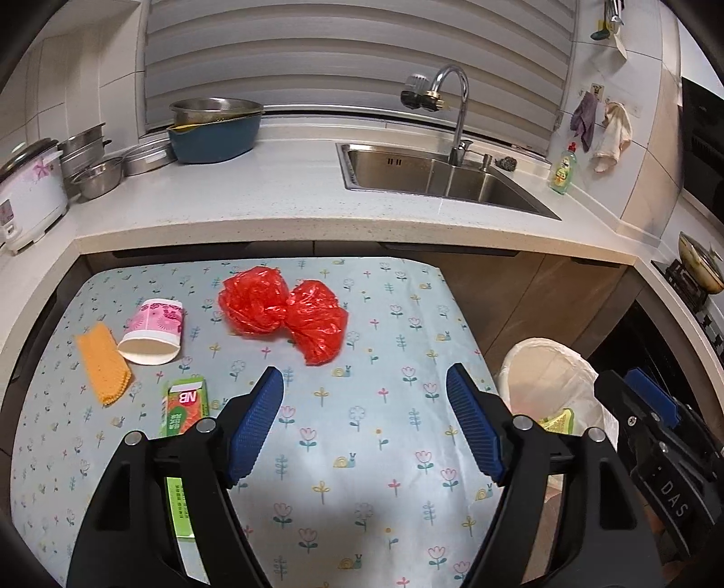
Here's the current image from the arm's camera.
Q1. From the camera's viewpoint, is pixel [301, 401] closer in than pixel [485, 400]? (yes/no)
A1. no

Q2. I'd like the distance from the camera to pixel [488, 421]. Report lengths in cm. No need to be exact. Answer in a sentence.
A2. The estimated depth of pixel [488, 421] from the camera is 8 cm.

Q3. What's the as-the-crow-flies distance from pixel [485, 400] to pixel [488, 421]? Report lengths in cm. No need to be exact. Answer in a sentence.
A3. Measured in 3D, the distance from pixel [485, 400] to pixel [488, 421] is 1 cm.

Q4. Is distance camera to pixel [227, 299] smaller than 40 cm? (yes/no)
A4. yes

Q5. Estimate the camera's range to pixel [407, 303]. Report lengths in cm. No need to be exact. Answer in a sentence.
A5. From the lens, pixel [407, 303] is about 38 cm away.

Q6. What is the depth value of pixel [214, 429]? Report lengths in cm. No need to be exact. Answer in a sentence.
A6. Pixel [214, 429] appears at a camera distance of 7 cm.

Q7. Depth of pixel [193, 205] from the viewer? Report lengths in cm. No need to be exact. Answer in a sentence.
A7. The camera's distance to pixel [193, 205] comes out to 41 cm.

Q8. I want to know how far pixel [407, 303] is from pixel [227, 299]. Report lengths in cm. No need to be exact. Answer in a sentence.
A8. Between pixel [407, 303] and pixel [227, 299], the distance is 23 cm.

